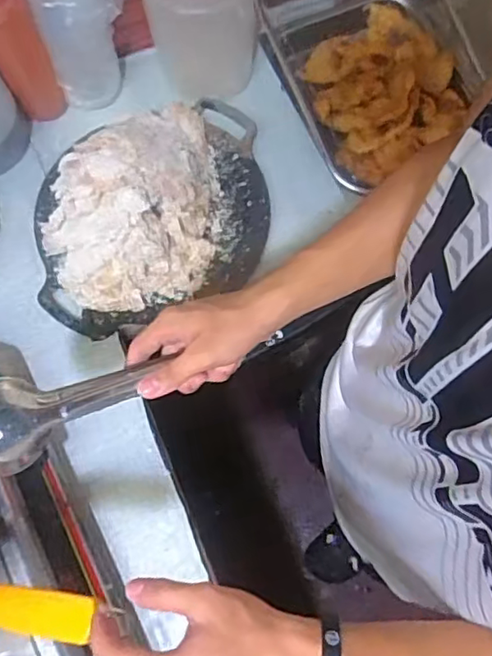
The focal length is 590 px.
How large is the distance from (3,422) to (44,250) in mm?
465

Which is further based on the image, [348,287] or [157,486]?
[157,486]

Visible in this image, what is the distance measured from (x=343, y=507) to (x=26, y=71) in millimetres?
702

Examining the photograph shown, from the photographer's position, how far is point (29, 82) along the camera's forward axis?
83.8 cm

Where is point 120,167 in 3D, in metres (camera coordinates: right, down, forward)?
(-0.165, -0.213, 0.797)

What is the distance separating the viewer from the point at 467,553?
38.6 centimetres

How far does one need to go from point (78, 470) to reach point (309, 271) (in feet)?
1.484

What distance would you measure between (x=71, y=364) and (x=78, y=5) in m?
0.454

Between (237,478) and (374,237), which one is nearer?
(374,237)

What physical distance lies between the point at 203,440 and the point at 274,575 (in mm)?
349

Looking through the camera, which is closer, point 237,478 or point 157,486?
point 157,486

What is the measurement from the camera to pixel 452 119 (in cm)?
80.0

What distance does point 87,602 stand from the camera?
18.93 inches

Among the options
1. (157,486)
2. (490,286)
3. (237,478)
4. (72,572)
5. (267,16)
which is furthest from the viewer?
(237,478)

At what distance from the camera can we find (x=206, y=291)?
85.6cm

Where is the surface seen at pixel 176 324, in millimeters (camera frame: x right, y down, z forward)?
(-57, -3, 498)

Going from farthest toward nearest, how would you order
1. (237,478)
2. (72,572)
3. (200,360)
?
(237,478), (72,572), (200,360)

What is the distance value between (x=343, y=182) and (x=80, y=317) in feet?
1.340

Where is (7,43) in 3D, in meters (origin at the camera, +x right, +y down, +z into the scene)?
(-0.300, -0.360, 0.772)

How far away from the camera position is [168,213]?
0.841m

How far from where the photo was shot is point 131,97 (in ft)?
3.043

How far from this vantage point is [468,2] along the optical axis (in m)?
0.900

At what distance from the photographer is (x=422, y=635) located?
15.65 inches
